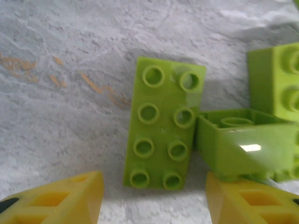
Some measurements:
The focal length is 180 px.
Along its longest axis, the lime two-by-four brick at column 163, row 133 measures 6.1 centimetres.
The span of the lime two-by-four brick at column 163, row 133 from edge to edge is 3.0 centimetres.
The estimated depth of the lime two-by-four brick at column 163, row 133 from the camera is 8.4 centimetres.
